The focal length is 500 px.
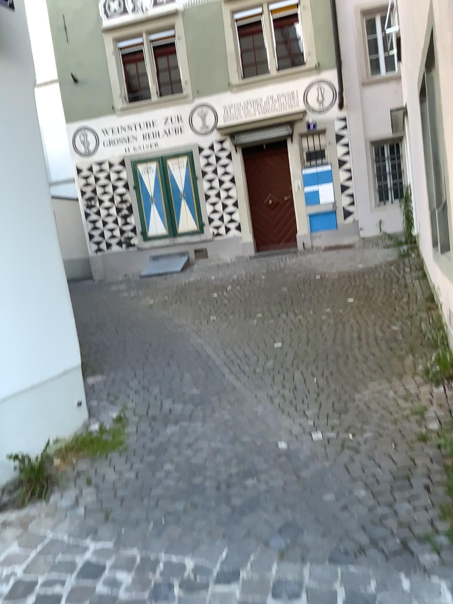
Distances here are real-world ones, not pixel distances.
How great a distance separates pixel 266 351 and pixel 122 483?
2389mm

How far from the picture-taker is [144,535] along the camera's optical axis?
77.2 inches

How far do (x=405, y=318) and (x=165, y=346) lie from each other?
213 cm

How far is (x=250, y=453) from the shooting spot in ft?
8.58

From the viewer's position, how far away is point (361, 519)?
2.01m

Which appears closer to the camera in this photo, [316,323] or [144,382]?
[144,382]

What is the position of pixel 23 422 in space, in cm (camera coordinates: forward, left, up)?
(260, 104, -66)

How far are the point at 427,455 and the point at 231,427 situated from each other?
109 centimetres

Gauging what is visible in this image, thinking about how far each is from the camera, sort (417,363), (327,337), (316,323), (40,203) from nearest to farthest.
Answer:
1. (40,203)
2. (417,363)
3. (327,337)
4. (316,323)

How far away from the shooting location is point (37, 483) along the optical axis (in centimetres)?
238

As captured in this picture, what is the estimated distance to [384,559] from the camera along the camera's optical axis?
1.72 metres

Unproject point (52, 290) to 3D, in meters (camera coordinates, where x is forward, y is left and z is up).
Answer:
(2.89, 1.00, 0.03)

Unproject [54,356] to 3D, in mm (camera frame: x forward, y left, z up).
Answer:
(2848, 970, -345)

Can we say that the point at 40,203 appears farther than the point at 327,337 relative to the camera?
No

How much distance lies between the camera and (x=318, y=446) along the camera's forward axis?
258 cm

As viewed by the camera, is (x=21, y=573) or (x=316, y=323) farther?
(x=316, y=323)

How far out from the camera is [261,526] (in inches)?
79.4

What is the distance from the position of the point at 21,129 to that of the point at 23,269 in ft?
2.55

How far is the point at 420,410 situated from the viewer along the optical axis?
2855mm

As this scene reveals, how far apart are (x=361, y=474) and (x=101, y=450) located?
53.6 inches

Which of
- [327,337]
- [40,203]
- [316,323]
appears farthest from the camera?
[316,323]

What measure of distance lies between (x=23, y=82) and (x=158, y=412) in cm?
213

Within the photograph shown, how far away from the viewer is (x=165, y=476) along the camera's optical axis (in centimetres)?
242
